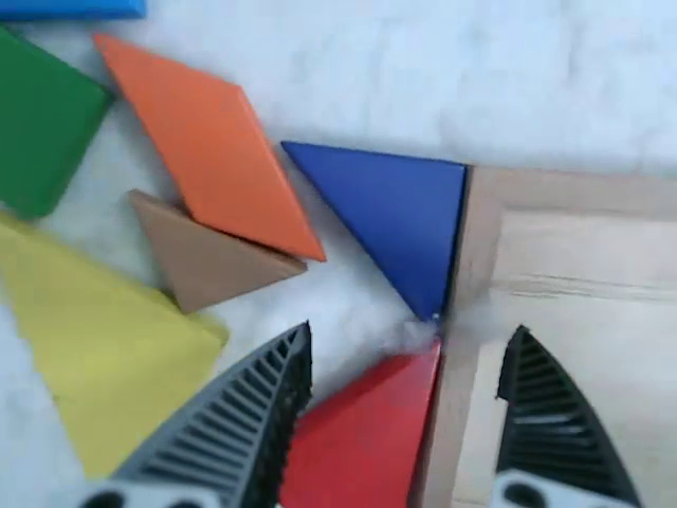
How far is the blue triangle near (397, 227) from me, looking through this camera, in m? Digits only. 0.129
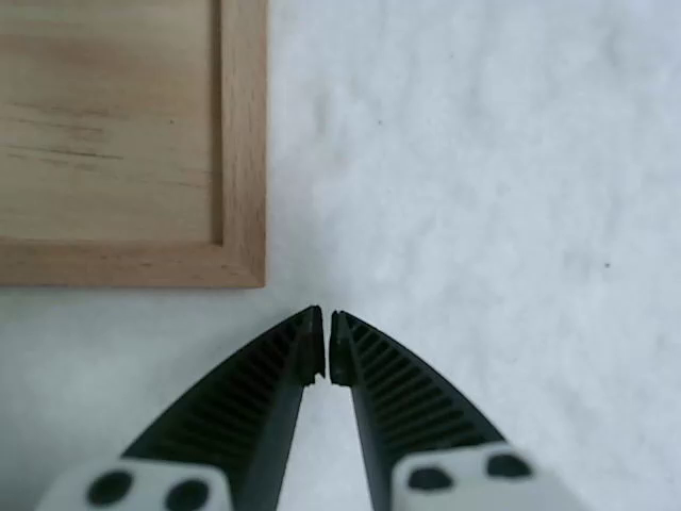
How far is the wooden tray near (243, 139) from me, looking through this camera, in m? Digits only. 0.113
